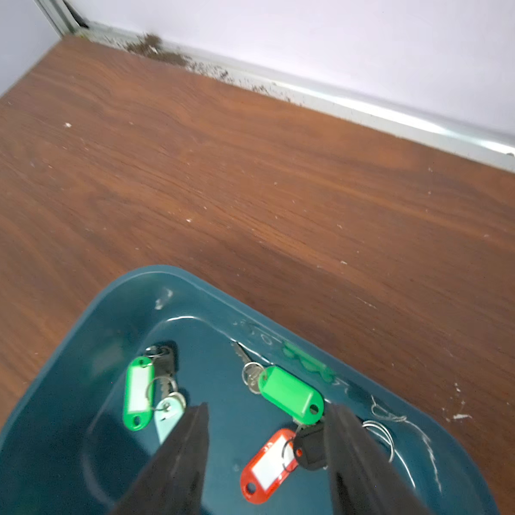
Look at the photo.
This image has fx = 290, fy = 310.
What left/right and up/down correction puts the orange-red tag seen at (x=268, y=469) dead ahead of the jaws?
9 millimeters to the right, 115 millimeters down
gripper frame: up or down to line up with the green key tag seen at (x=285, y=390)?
down
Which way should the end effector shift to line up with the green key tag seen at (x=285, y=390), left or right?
right
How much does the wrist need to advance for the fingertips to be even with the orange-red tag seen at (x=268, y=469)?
51 millimeters
